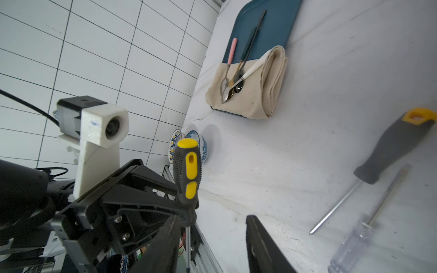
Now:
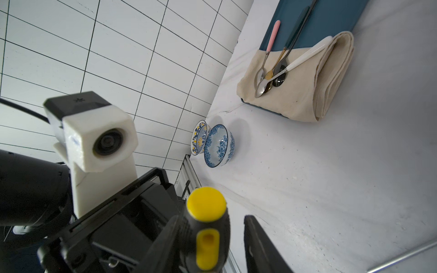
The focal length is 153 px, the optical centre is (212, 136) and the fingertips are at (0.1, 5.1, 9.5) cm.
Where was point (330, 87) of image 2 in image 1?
[273, 89]
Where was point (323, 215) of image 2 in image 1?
[278, 195]
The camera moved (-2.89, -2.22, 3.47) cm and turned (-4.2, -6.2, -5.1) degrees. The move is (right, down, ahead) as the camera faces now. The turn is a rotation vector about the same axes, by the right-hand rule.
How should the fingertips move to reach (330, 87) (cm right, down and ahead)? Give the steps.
Same point in image 1: (273, 89)
Lens distortion: small
With the camera's turn undone = (273, 89) rotated by (4.2, 6.2, 5.1) degrees = (300, 80)
Shift in x = 300 - 330 = -30 px
Pixels from centre = 300 - 212 = 88 px
Depth = (focal length * move right - pixels from centre * move ahead) / shift = (153 * (-2.89) - 88 * 3.47) / (-30) = (-442.17 - 305.36) / (-30) = -747.53 / (-30) = 24.9 cm
Right of the camera: about 19.3 cm
Down from the camera: about -7.5 cm
Offset = (right, down, depth) - fingertips = (19.3, -7.5, 24.9) - (0.1, 5.1, 9.5) = (19.2, -12.6, 15.4) cm
Between the fingers? no
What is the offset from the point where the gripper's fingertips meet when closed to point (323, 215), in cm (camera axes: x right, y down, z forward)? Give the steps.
Same point in image 1: (278, 195)
Lens distortion: small
With the camera's turn undone = (278, 195) rotated by (4.2, 6.2, 5.1) degrees = (291, 192)
Shift in x = 291 - 323 = -32 px
Pixels from centre = 291 - 212 = 79 px
Depth = (focal length * move right - pixels from centre * move ahead) / shift = (153 * (-2.89) - 79 * 3.47) / (-32) = (-442.17 - 274.13) / (-32) = -716.3 / (-32) = 22.4 cm
Right of the camera: about 16.2 cm
Down from the camera: about 10.8 cm
Offset = (right, down, depth) - fingertips = (16.2, 10.8, 22.4) - (0.1, 5.1, 9.5) = (16.1, 5.7, 12.9) cm
Between the fingers? no
